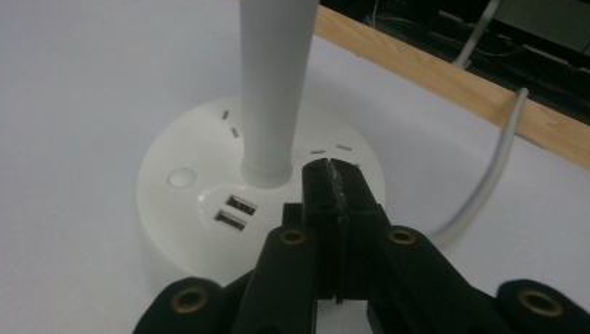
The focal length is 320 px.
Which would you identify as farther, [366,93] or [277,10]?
[366,93]

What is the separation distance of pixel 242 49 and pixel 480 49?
2201mm

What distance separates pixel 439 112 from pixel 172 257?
0.711 ft

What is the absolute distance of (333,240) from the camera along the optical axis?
0.080 m

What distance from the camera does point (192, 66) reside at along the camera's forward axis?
0.244m

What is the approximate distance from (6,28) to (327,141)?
268 millimetres

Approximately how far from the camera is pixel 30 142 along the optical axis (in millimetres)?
181

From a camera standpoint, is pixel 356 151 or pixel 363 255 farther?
pixel 356 151

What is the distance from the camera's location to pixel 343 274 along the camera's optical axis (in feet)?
0.261

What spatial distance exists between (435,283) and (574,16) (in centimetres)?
187.8

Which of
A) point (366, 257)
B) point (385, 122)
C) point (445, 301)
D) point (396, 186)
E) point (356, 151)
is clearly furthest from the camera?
point (385, 122)

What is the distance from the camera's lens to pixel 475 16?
6.267 feet

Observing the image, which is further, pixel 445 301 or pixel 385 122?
pixel 385 122

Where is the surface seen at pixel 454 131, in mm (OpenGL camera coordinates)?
(118, 26, -233)

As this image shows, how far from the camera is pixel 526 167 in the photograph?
0.217 metres

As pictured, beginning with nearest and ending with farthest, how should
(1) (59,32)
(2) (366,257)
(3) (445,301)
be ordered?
1. (3) (445,301)
2. (2) (366,257)
3. (1) (59,32)

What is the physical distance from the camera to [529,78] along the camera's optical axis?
1806 mm

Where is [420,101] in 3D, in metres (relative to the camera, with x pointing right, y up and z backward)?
(0.100, 0.052, -0.251)

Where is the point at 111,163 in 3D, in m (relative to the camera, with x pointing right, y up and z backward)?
(-0.103, 0.002, -0.179)

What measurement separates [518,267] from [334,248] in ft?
0.471

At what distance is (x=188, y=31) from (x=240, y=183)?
0.194 meters

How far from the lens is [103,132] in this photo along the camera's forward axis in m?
0.192

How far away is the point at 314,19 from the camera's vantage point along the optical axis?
0.095m
